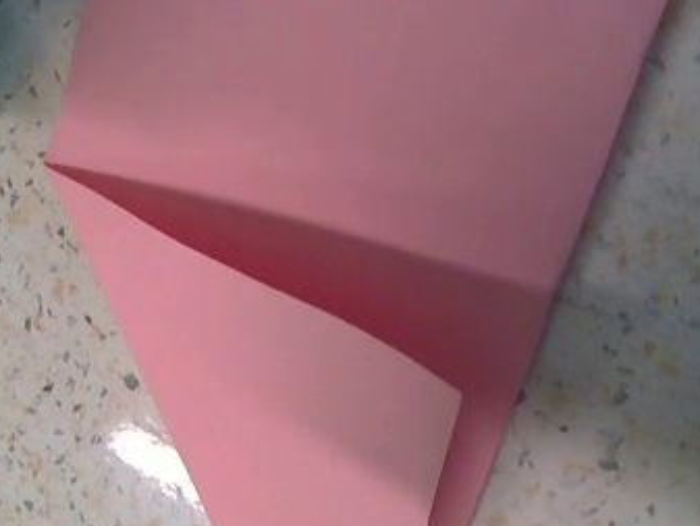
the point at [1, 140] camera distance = 18.7 centimeters.
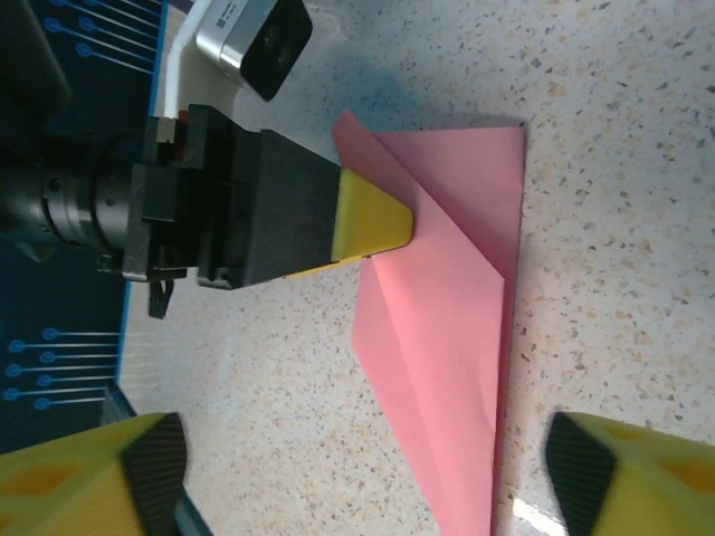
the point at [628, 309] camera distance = 14.4 centimeters.
